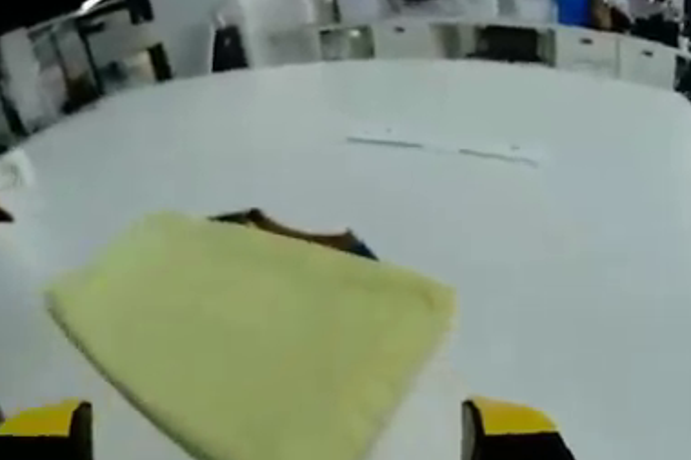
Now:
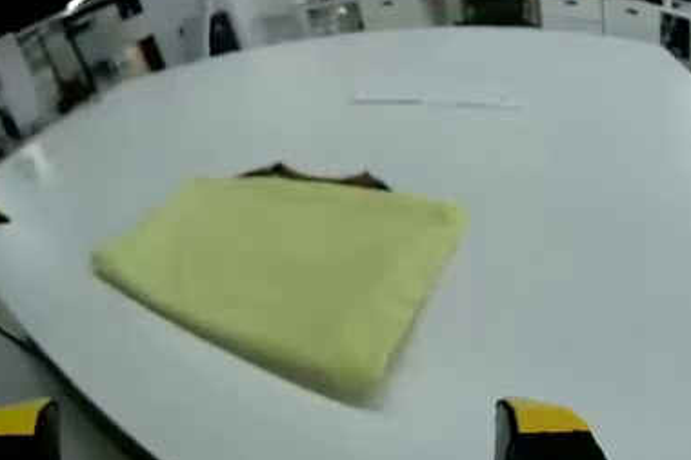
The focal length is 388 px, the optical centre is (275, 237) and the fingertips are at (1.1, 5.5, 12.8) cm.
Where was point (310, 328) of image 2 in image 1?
[258, 425]
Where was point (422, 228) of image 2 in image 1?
[403, 313]
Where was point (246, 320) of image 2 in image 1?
[188, 405]
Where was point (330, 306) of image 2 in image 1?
[282, 403]
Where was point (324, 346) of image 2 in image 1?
[272, 453]
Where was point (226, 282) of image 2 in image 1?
[174, 353]
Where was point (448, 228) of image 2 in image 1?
[433, 315]
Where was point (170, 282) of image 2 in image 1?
[118, 341]
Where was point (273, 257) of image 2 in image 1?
[228, 330]
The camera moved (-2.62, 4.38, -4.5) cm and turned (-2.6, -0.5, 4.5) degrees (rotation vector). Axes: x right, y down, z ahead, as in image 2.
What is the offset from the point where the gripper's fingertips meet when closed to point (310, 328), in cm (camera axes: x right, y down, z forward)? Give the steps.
Match in image 1: (258, 425)
Lens distortion: too large to triangulate
Depth by eye ≈ 27.2 cm
Right of the camera = (x - centre x) · depth / focal length = (310 - 275) · 27.2 / 388 = 2.5 cm
Down from the camera = (y - centre y) · depth / focal length = (328 - 237) · 27.2 / 388 = 6.4 cm
Offset = (right, down, depth) - fingertips = (2.5, 6.4, 27.2) - (1.1, 5.5, 12.8) = (1.4, 0.9, 14.4) cm
Is that point where the fingertips would close? no
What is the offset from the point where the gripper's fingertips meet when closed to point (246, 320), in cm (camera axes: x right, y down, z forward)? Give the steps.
Match in image 1: (188, 405)
Lens distortion: too large to triangulate
Depth by eye ≈ 29.4 cm
Right of the camera ≈ -2.2 cm
Down from the camera ≈ 6.5 cm
Offset = (right, down, depth) - fingertips = (-2.2, 6.5, 29.4) - (1.1, 5.5, 12.8) = (-3.3, 1.0, 16.6) cm
Is that point where the fingertips would close? no
